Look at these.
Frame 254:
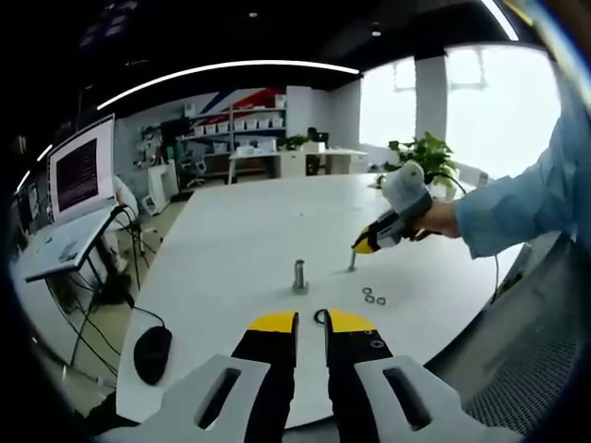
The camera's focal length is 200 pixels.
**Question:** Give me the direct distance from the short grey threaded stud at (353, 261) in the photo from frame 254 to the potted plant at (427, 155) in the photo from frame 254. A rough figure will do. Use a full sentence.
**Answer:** The 3D distance between the short grey threaded stud at (353, 261) in the photo from frame 254 and the potted plant at (427, 155) in the photo from frame 254 comes to 0.8m.

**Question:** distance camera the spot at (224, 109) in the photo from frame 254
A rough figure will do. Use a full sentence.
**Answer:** The spot at (224, 109) in the photo from frame 254 sits 4.4m from the camera.

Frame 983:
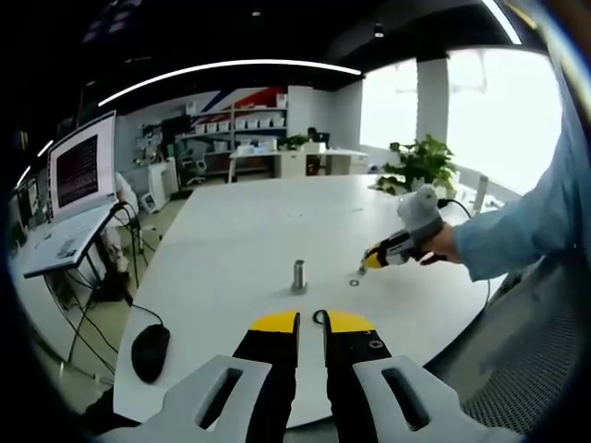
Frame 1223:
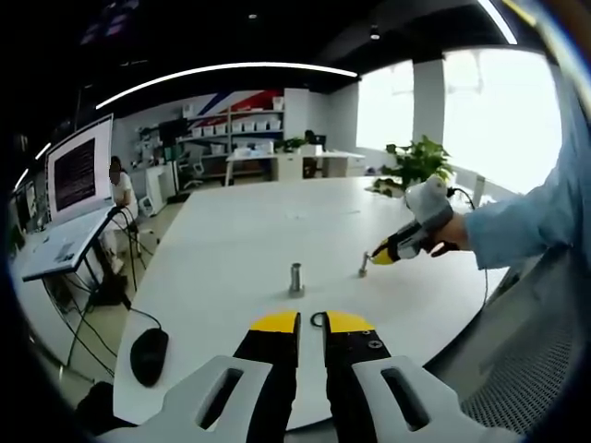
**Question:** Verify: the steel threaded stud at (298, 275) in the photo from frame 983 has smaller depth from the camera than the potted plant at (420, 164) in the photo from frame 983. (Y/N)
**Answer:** Y

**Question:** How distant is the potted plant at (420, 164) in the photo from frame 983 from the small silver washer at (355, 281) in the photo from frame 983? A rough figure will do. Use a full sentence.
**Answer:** Measured in 3D, the distance from the small silver washer at (355, 281) in the photo from frame 983 to the potted plant at (420, 164) in the photo from frame 983 is 0.8m.

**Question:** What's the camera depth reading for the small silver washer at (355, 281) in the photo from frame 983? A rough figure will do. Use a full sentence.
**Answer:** The small silver washer at (355, 281) in the photo from frame 983 sits 0.4m from the camera.

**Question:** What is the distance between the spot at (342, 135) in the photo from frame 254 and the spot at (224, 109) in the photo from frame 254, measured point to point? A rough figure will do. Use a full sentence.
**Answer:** The spot at (224, 109) in the photo from frame 254 lies at a distance from the spot at (342, 135) in the photo from frame 254 of about 3.4m.

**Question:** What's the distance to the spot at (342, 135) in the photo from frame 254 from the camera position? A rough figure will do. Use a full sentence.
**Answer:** The depth of the spot at (342, 135) in the photo from frame 254 is 4.9m.

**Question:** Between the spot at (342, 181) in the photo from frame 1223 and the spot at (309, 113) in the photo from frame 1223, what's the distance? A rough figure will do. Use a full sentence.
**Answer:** Taking depth into account, the spot at (342, 181) in the photo from frame 1223 and the spot at (309, 113) in the photo from frame 1223 are 4.9m apart.

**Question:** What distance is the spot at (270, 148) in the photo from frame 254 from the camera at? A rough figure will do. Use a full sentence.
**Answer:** Judging by eye, the spot at (270, 148) in the photo from frame 254 is 3.2m from the camera.

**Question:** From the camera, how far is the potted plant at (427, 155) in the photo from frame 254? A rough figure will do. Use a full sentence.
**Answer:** Relative to the camera, the potted plant at (427, 155) in the photo from frame 254 sits at a depth of 0.8m.

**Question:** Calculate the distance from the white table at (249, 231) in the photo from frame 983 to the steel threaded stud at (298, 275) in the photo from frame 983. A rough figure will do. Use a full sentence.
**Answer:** The distance separating the white table at (249, 231) in the photo from frame 983 and the steel threaded stud at (298, 275) in the photo from frame 983 is roughly 0.3m.

